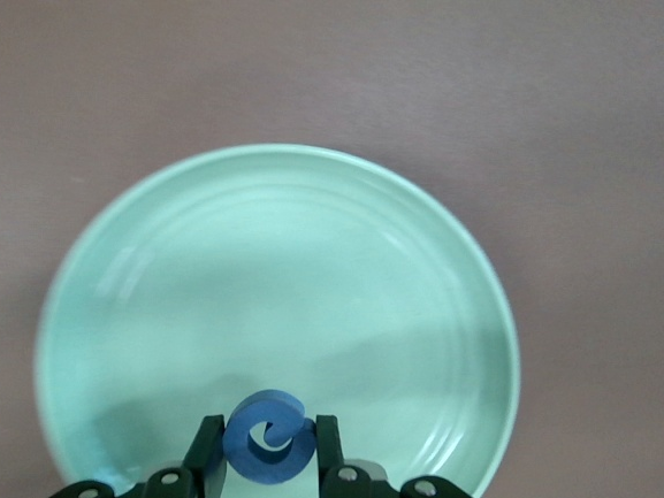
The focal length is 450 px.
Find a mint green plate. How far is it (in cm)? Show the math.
Pixel: (294, 269)
Edge pixels: (43, 317), (513, 322)
Size in pixels = √((513 − 43)² + (322 − 317)²) = 470 px
True size ≈ 18.8 cm
Distance from the camera = focal length × true size / size in pixels = 450 × 18.8 / 470 = 18.0 cm
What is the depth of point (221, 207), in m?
0.190
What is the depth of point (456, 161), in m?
0.192
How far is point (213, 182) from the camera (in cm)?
18.0
